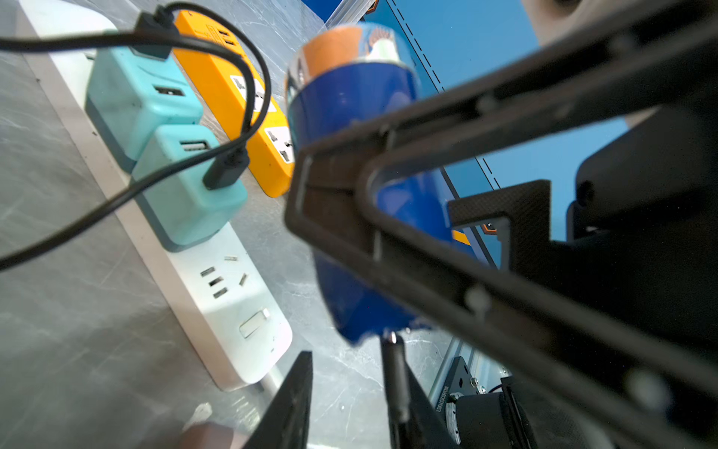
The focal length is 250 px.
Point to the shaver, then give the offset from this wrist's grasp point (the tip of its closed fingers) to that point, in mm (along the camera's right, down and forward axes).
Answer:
(349, 112), offset (0, -70, -47)

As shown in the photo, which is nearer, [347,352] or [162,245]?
[162,245]

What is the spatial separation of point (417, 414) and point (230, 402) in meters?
0.122

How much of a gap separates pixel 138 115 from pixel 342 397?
211 millimetres

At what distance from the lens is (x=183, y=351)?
134mm

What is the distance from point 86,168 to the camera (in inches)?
5.37

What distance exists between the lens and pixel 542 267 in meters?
0.092

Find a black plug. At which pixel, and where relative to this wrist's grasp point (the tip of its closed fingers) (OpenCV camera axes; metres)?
(227, 168), offset (-0.048, -0.069, 0.003)

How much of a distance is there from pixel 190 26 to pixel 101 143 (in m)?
0.132

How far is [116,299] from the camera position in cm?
12.3

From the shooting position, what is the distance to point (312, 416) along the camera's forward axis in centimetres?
17.2

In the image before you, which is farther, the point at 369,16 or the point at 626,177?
the point at 369,16

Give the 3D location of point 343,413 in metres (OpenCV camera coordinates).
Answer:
(-0.006, 0.137, 0.191)

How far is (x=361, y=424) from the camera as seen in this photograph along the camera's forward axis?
0.200 m

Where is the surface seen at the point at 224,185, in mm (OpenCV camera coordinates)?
(-54, -14, 108)

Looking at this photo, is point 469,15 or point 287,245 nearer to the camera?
point 287,245

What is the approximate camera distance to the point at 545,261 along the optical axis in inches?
3.61

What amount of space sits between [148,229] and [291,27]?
0.452 meters

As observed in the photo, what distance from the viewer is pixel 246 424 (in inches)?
5.58
